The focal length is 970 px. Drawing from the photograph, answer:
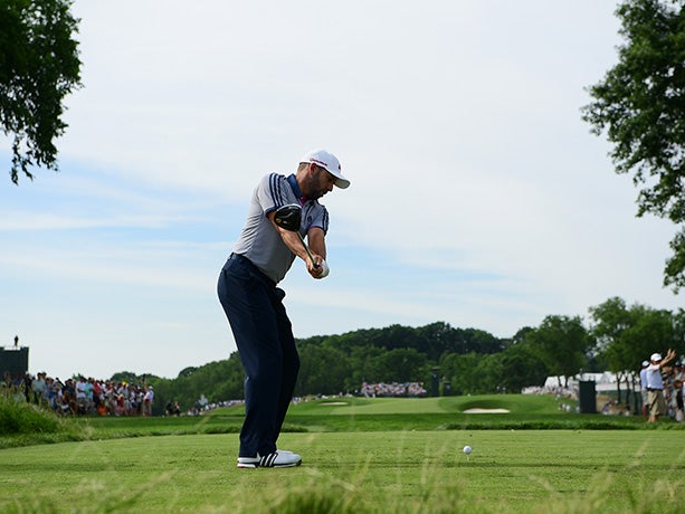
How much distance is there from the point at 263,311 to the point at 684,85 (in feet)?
89.4

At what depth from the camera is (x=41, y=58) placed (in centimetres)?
2913

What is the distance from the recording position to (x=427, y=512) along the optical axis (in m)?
2.81

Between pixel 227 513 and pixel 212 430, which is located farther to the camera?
pixel 212 430

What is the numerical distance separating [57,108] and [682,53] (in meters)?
19.4

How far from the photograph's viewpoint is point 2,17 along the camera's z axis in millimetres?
26598

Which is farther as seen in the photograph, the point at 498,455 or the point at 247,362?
the point at 498,455

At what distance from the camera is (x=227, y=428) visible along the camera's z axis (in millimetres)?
18338

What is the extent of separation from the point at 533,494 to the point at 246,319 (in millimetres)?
2468

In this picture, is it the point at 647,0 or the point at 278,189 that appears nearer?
the point at 278,189

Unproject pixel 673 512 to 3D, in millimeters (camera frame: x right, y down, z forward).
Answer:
(1121, 865, 3286)

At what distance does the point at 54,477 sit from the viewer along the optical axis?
5.79 meters

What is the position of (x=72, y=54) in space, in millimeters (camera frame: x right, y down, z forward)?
(-8584, -6438, 30725)

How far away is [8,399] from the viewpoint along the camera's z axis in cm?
1488

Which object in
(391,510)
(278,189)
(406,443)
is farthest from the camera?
(406,443)

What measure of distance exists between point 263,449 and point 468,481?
5.11 ft

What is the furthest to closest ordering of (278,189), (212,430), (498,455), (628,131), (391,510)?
(628,131)
(212,430)
(498,455)
(278,189)
(391,510)

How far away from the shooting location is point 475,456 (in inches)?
315

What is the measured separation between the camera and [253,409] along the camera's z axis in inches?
252

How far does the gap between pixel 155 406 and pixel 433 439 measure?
2011 inches

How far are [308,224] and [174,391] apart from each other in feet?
190

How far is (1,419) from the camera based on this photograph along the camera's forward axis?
45.7 feet

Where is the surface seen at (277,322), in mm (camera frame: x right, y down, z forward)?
(-452, 456, 6760)
